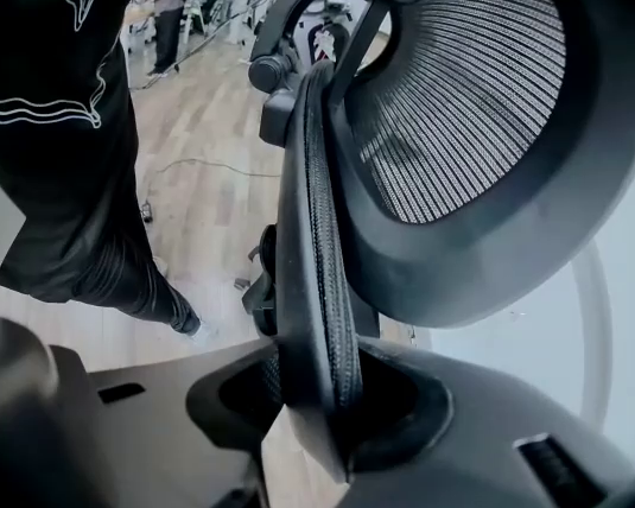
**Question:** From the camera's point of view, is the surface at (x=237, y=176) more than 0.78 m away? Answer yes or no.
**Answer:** Yes

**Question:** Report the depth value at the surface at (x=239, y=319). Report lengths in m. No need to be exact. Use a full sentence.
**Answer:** The z-distance from the camera to the surface at (x=239, y=319) is 0.92 m.

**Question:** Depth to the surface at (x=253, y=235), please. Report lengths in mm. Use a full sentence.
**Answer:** The surface at (x=253, y=235) appears at a camera distance of 1090 mm.

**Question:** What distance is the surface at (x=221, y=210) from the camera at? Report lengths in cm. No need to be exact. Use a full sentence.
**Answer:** The surface at (x=221, y=210) sits 103 cm from the camera.

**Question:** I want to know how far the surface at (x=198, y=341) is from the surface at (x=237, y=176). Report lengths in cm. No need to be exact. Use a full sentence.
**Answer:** Between the surface at (x=198, y=341) and the surface at (x=237, y=176), the distance is 107 cm.

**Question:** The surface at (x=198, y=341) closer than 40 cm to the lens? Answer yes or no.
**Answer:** No

